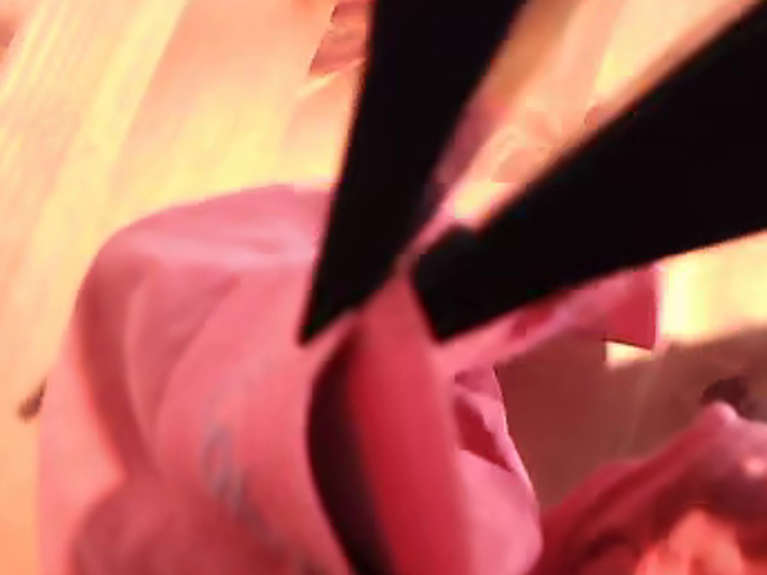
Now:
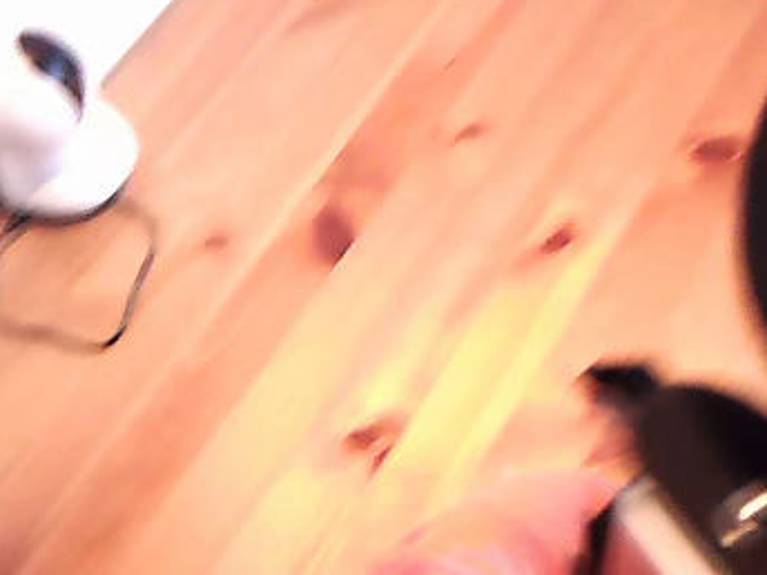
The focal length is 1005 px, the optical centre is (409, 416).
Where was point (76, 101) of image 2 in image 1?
out of view
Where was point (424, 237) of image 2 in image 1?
out of view
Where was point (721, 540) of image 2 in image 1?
moved
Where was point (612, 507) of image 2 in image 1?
moved
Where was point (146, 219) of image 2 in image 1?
out of view
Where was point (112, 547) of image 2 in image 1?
out of view
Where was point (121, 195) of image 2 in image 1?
out of view
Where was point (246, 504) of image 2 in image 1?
out of view
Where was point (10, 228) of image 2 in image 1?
out of view
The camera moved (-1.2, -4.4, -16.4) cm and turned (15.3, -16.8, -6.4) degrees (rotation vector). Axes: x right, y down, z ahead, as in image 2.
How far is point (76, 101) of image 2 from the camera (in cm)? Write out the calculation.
Same point in image 1: out of view, so can't triangulate
Estimated depth ≈ 60.2 cm
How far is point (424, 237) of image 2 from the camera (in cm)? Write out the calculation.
Same point in image 1: out of view, so can't triangulate
Estimated depth ≈ 59.9 cm
